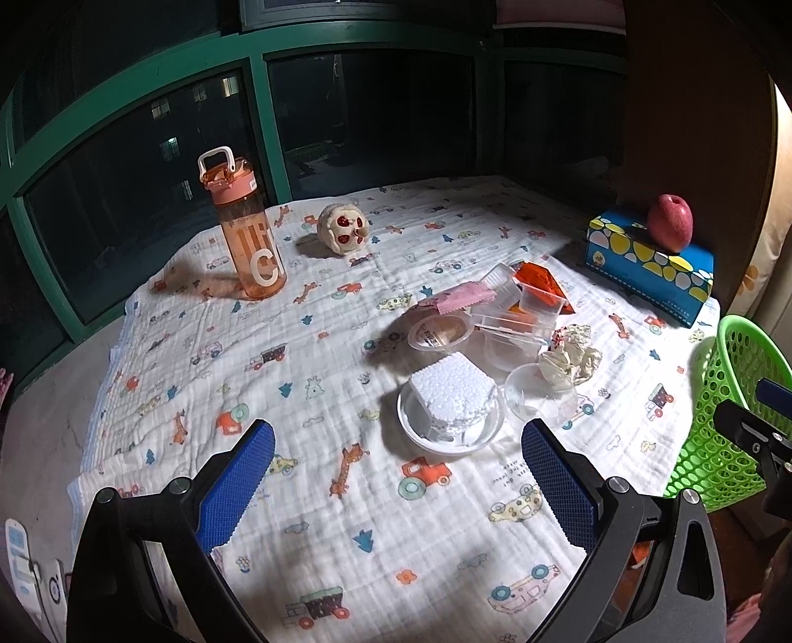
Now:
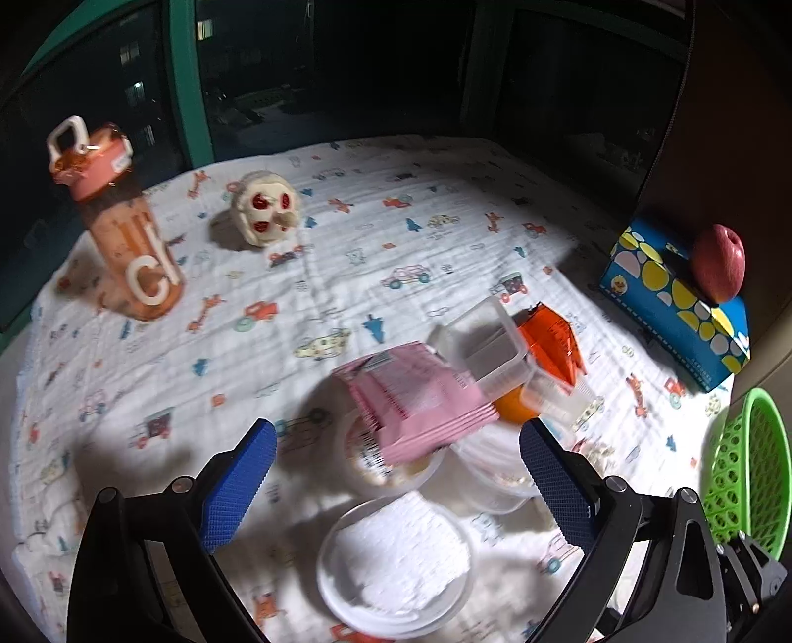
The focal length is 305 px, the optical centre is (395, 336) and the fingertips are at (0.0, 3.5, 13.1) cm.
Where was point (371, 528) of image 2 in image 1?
[433, 370]
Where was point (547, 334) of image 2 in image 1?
[532, 274]
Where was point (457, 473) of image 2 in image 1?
[485, 346]
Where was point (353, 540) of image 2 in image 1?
[421, 378]
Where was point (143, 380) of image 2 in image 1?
[258, 331]
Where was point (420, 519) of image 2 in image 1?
[463, 365]
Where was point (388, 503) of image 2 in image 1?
[442, 358]
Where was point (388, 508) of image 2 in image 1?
[443, 360]
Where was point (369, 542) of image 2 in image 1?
[432, 378]
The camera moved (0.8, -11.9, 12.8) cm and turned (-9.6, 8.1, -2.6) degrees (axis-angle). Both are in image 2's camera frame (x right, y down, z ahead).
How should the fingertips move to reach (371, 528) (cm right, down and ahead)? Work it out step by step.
In image 1: (433, 370)
Lens distortion: too large to triangulate
Depth by eye ~ 14.2 cm
Right of the camera ~ -1.3 cm
Down from the camera ~ 10.4 cm
Offset = (right, down, depth) - fingertips = (-1.3, 10.4, 14.2) - (0.0, 3.5, 13.1) = (-1.3, 6.9, 1.1) cm
Between the fingers? no
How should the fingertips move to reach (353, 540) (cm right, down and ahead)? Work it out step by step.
In image 1: (421, 378)
Lens distortion: too large to triangulate
Depth by eye ~ 13.7 cm
Right of the camera ~ -2.3 cm
Down from the camera ~ 11.0 cm
Offset = (right, down, depth) - fingertips = (-2.3, 11.0, 13.7) - (0.0, 3.5, 13.1) = (-2.3, 7.5, 0.6) cm
Between the fingers? no
